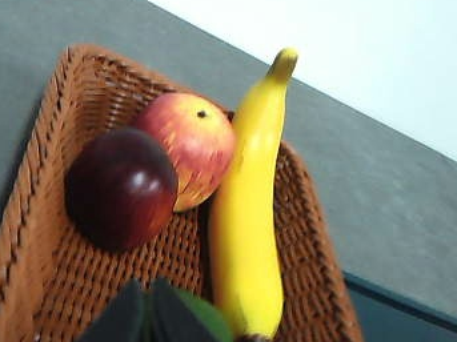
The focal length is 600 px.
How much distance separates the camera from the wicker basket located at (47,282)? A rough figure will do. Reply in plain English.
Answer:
The distance between the camera and the wicker basket comes out to 313 mm.
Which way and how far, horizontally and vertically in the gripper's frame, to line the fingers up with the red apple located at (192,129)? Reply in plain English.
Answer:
To center the red apple located at (192,129) on the tool axis, the gripper moves 27 mm to the right and 47 mm down.
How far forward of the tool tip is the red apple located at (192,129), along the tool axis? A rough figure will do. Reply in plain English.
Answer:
In the gripper's forward direction, the gap from the tips to the red apple located at (192,129) measures 248 mm.
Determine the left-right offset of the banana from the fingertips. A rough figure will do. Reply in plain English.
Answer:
I need to move sideways to line up with the banana, and the move is 55 mm to the right.
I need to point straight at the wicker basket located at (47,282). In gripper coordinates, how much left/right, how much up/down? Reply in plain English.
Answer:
The sideways and vertical offset from the gripper's axis to the wicker basket located at (47,282) is 53 mm to the left and 102 mm down.
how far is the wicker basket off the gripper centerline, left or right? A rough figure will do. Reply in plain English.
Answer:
The sideways correction needed to align the end effector with the wicker basket is 53 mm to the left.
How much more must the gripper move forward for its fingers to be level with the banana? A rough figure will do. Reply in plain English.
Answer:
The approach-axis offset between the TCP and the banana is 211 mm.
